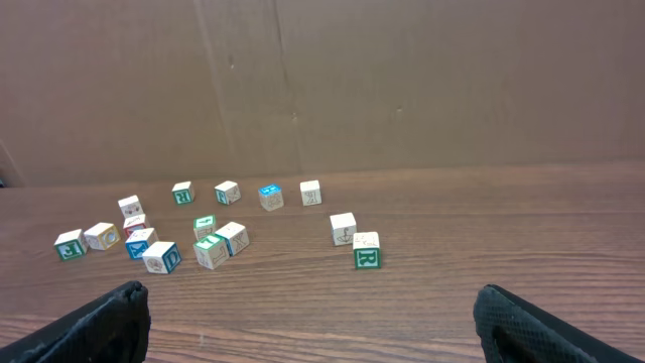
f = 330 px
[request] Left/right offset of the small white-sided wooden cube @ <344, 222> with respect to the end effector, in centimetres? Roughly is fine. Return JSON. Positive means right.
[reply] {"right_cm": 3}
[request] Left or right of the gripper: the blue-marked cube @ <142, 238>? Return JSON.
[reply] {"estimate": "left"}
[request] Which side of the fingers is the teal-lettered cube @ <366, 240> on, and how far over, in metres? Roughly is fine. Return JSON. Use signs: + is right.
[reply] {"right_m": 0.05}
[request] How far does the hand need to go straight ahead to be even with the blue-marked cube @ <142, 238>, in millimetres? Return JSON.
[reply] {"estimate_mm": 303}
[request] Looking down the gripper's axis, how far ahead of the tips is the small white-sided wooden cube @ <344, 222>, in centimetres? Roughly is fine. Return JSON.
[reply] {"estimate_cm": 29}
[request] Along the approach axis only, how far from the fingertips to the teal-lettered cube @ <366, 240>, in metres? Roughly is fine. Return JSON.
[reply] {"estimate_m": 0.24}
